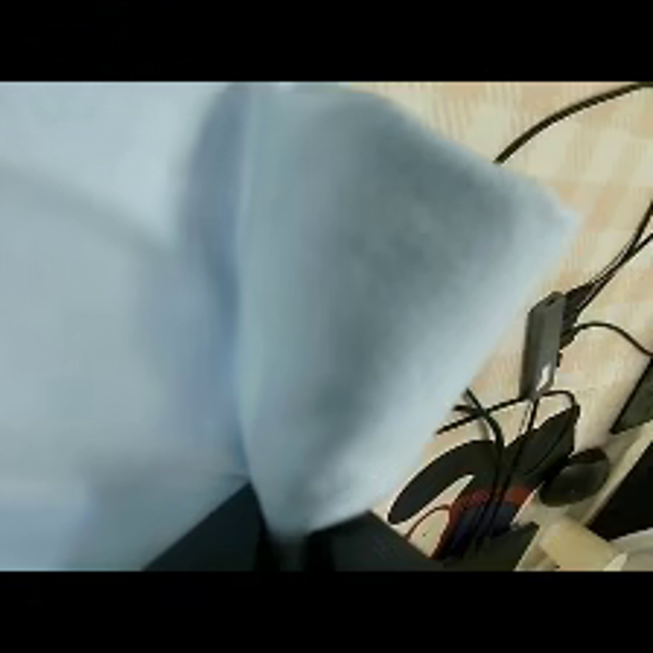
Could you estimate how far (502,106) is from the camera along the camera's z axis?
1.379ft
